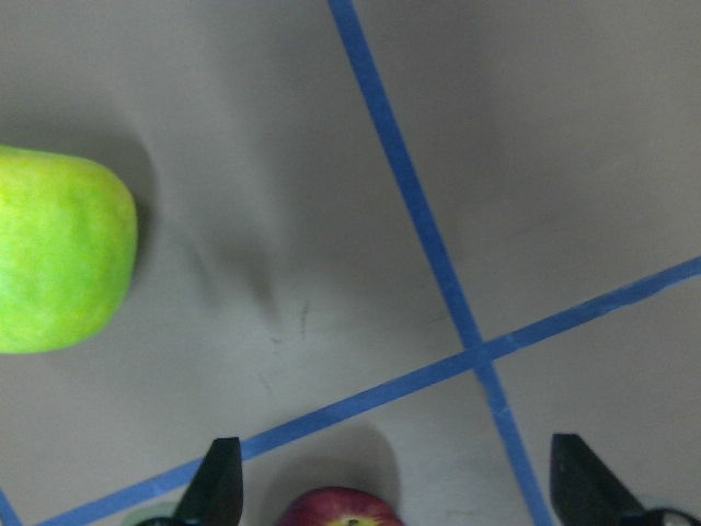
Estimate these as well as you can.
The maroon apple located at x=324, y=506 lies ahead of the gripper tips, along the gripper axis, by 8 centimetres.
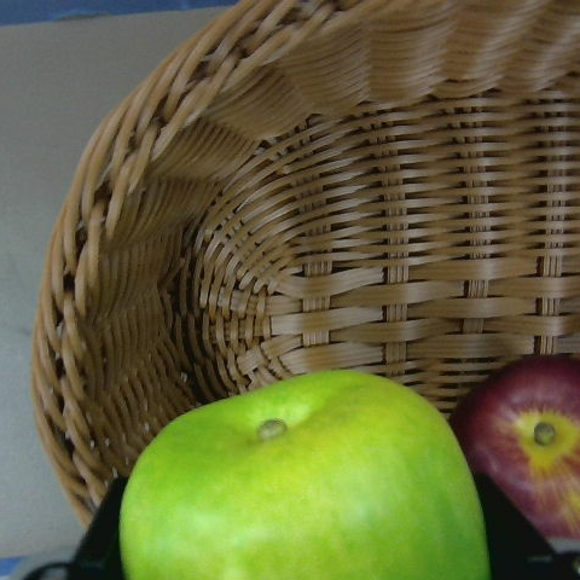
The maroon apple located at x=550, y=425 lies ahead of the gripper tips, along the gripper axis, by 3 centimetres.
